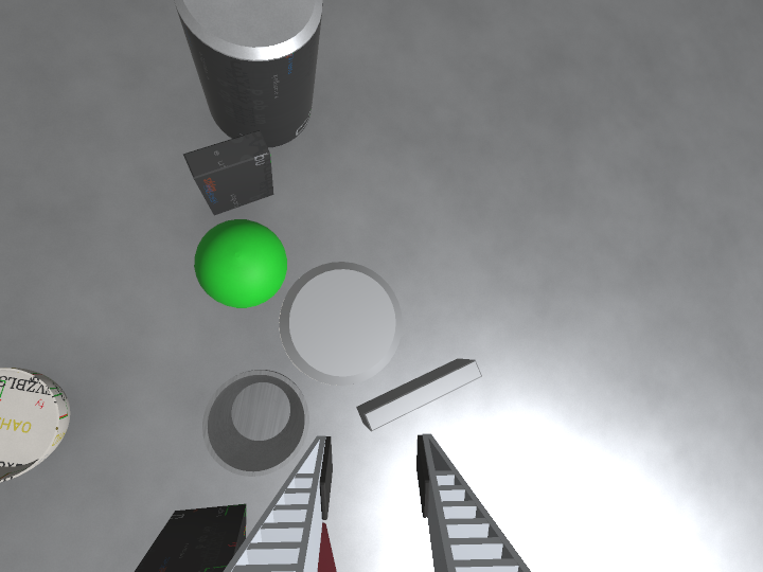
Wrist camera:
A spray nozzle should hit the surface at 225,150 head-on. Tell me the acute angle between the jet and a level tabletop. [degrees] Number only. 90
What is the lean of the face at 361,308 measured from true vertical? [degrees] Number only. 90
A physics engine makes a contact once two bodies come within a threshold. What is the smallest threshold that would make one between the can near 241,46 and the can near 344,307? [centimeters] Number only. 11.2
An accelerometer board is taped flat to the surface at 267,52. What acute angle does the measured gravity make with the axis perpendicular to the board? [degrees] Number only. 44
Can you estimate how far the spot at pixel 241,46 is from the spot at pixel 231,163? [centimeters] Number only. 6.0
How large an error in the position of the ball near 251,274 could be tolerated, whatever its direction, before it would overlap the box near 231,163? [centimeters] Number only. 1.6
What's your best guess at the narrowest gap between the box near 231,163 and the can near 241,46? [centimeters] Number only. 1.9
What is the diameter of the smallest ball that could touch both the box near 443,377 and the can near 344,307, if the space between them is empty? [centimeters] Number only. 3.3
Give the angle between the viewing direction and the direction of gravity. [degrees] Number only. 14
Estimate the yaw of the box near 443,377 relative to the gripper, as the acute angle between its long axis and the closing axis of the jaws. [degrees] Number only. 23
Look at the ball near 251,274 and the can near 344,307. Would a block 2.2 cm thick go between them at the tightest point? no
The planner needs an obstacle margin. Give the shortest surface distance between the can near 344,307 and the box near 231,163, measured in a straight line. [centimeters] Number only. 7.8
